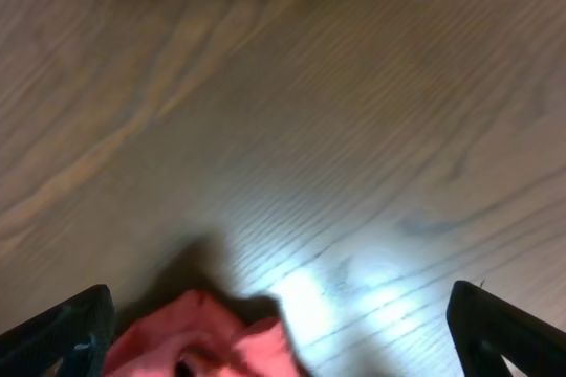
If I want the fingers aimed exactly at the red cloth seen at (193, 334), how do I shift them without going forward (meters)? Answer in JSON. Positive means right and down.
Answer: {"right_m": -0.067, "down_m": 0.146}
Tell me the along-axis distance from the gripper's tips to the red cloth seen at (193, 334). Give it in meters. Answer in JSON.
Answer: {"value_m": 0.123}
